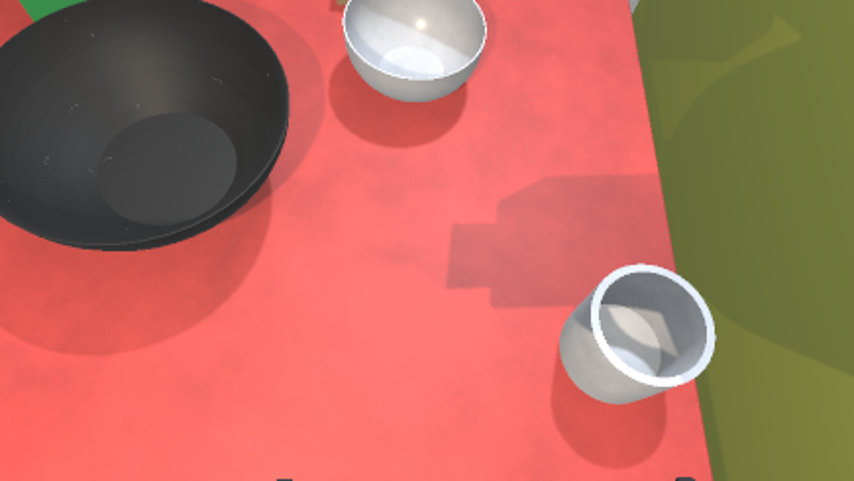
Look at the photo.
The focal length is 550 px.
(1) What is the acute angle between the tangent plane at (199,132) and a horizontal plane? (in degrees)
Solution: 0°.
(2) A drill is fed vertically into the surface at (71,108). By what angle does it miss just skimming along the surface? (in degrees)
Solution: 42°.
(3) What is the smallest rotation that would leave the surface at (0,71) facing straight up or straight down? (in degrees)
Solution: 76°.
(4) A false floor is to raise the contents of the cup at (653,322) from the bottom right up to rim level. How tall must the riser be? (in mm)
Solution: 52 millimeters.
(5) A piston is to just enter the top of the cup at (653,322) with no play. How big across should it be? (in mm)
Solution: 60 millimeters.
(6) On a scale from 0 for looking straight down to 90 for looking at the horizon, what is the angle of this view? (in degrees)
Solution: 27°.
